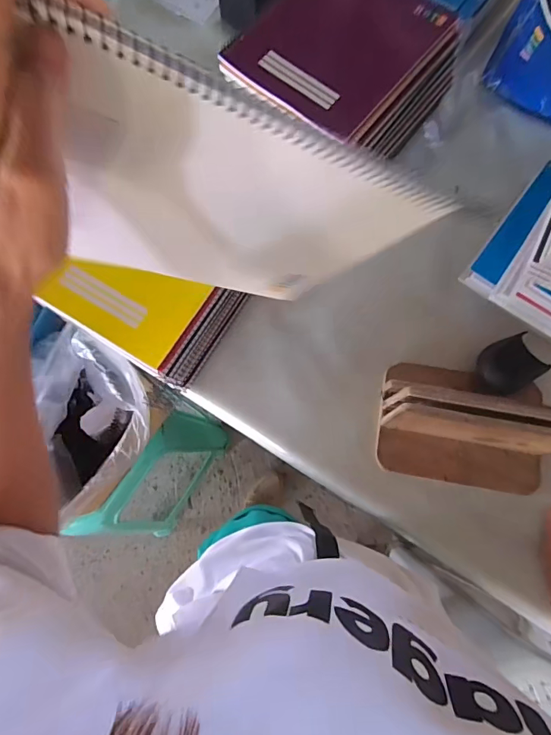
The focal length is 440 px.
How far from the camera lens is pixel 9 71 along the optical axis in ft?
0.519

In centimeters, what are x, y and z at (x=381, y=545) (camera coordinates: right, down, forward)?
(30.4, 50.8, 125.6)

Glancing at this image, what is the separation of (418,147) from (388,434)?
420mm

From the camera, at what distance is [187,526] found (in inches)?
49.27

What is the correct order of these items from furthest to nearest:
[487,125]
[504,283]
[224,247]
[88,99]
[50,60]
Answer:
[487,125], [504,283], [224,247], [88,99], [50,60]

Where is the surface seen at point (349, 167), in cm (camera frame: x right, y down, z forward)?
(4.1, -11.2, 24.3)

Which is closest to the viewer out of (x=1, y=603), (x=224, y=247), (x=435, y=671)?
(x=1, y=603)

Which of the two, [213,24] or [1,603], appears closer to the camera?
[1,603]

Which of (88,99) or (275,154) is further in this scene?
(275,154)

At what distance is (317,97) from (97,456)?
0.596 meters

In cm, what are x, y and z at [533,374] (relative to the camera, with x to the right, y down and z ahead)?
(32.1, 0.9, 54.1)

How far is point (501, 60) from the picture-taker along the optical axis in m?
0.612

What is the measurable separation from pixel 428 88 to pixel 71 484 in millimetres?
744

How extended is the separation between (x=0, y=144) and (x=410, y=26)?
1.874 feet

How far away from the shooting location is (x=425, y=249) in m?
0.604

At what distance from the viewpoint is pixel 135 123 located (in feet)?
0.704

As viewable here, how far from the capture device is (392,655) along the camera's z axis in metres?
0.255

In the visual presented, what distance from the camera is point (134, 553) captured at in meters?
1.234

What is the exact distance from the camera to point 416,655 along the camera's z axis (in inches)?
10.57

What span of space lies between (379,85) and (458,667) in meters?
0.577

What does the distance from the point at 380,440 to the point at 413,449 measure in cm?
4.2

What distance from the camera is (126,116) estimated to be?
0.209 meters

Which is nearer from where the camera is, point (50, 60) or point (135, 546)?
point (50, 60)
